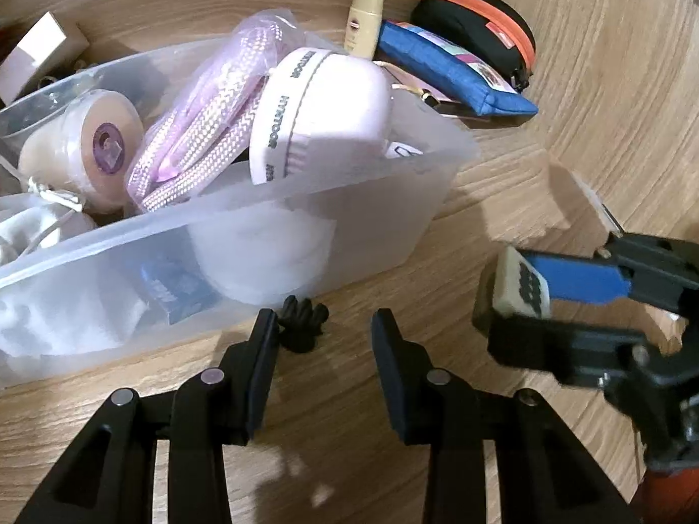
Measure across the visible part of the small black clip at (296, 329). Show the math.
Actual span ≈ 2.4 cm
Edge pixels: (288, 351), (309, 298)
Apparent span = √((309 − 288)² + (351 − 298)²) = 57 px
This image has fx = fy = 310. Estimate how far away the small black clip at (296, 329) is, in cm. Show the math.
Depth = focal length × actual span / apparent span = 310 × 2.4 / 57 = 13.1 cm
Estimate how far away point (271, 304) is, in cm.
12.6
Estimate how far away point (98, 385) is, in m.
0.10
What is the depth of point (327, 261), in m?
0.12
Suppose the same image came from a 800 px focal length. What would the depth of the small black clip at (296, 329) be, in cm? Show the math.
Depth = focal length × actual span / apparent span = 800 × 2.4 / 57 = 33.7 cm
